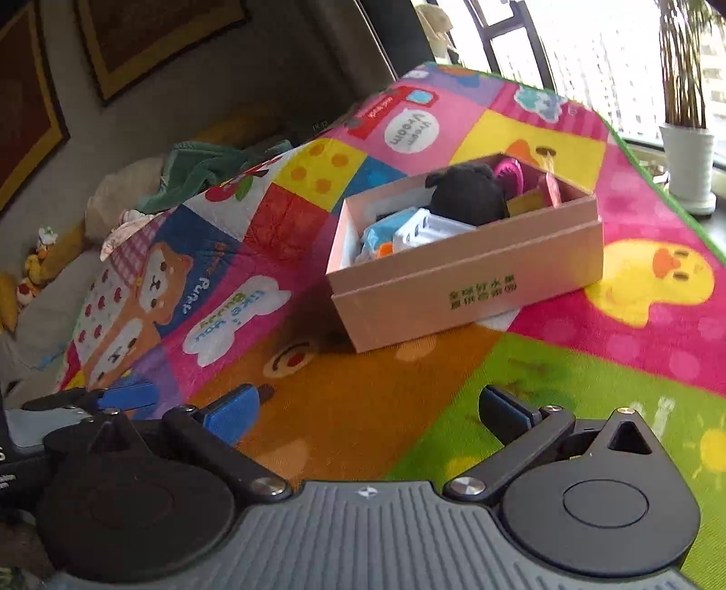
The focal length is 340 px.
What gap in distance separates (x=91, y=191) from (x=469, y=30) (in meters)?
3.270

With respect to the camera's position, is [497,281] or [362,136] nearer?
[497,281]

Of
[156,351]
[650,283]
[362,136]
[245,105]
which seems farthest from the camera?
[245,105]

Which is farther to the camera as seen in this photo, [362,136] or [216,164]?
[216,164]

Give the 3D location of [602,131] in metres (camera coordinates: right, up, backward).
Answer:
(0.350, 0.264, -0.366)

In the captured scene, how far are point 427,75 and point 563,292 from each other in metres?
0.484

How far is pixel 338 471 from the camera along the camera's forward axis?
6.78 inches

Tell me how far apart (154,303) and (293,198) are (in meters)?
0.304

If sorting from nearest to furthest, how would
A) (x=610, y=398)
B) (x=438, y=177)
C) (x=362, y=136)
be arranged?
(x=610, y=398), (x=438, y=177), (x=362, y=136)

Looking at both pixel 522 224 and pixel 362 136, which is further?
pixel 362 136

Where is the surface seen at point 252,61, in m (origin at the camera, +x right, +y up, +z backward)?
(-0.429, 0.905, -0.945)

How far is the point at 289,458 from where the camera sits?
0.190 metres

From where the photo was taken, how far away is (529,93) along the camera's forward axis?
447mm

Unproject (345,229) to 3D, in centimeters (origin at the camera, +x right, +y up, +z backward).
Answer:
(-2.3, 7.9, -33.6)

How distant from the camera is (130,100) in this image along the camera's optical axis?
0.895 m

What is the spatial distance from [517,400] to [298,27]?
39.75 inches

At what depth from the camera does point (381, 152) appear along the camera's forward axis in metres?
0.432

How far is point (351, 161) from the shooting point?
43.5 centimetres

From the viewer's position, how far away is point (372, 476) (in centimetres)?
16.4

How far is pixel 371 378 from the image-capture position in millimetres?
227

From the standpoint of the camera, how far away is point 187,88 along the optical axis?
0.938 meters

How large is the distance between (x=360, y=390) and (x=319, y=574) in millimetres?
185

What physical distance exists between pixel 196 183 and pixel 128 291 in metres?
0.453
